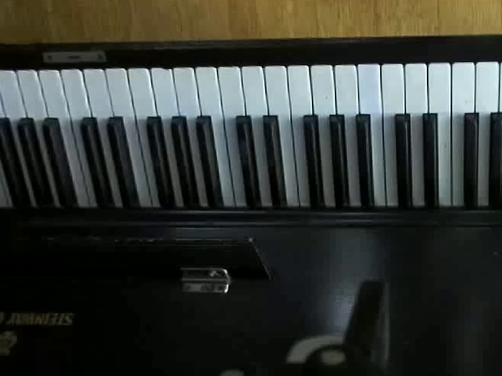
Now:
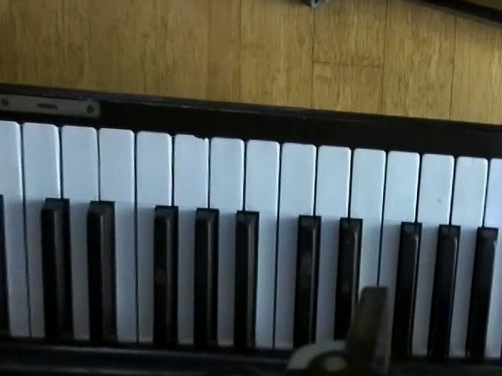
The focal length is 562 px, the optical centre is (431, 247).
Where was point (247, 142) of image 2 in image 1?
[196, 69]
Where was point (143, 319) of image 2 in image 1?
[153, 192]
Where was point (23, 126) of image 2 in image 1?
[61, 72]
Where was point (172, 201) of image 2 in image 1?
[156, 113]
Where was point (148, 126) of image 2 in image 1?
[136, 64]
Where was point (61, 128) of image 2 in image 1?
[83, 71]
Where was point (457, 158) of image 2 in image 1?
[335, 67]
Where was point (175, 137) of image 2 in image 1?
[151, 70]
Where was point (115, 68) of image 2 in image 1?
[155, 12]
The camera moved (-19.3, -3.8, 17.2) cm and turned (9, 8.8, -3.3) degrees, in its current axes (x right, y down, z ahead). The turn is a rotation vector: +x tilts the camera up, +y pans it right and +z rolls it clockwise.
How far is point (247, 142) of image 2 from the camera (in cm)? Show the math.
Match in image 1: (196, 69)
Lens distortion: small
Corrected for the turn = (196, 69) rotated by (-9, -8.8, 3.3) degrees = (108, 136)
Disparity in x = 108 - 247 = -139 px
Pixels from centre = 108 - 431 = -323 px
Depth = (focal length × move right - pixels from centre × move ahead) / disparity = (562 × (-19.3) - (-323) × 17.2) / (-139) = (-10846.6 - (-5555.6)) / (-139) = -5291 / (-139) = 38.1 cm
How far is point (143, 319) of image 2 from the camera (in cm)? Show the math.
Match in image 1: (153, 192)
Lens distortion: small
Corrected for the turn = (153, 192) rotated by (-9, -8.8, 3.3) degrees = (39, 260)
Disparity in x = 39 - 143 = -104 px
Pixels from centre = 39 - 431 = -392 px
Depth = (focal length × move right - pixels from centre × move ahead) / disparity = (562 × (-19.3) - (-392) × 17.2) / (-104) = (-10846.6 - (-6742.4)) / (-104) = -4104.2 / (-104) = 39.5 cm
